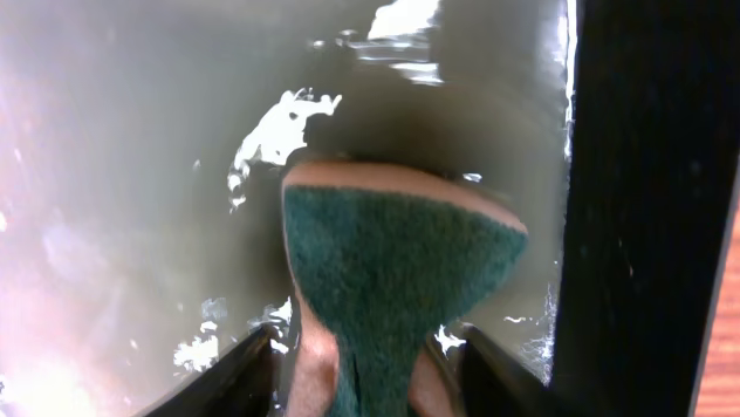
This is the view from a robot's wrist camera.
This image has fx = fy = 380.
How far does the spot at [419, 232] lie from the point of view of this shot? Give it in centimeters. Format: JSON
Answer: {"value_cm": 8.0}
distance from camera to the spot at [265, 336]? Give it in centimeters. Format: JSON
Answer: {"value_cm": 8.6}
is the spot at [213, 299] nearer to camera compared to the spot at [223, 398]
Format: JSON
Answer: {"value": false}
